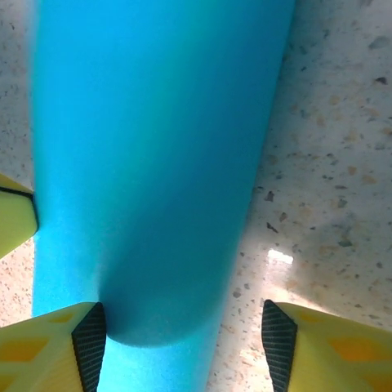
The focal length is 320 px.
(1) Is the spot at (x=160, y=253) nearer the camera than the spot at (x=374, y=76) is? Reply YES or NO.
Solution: NO.
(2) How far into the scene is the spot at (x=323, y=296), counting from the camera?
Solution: 0.099 m, roughly.
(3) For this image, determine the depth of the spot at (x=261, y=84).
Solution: 0.084 m, roughly.
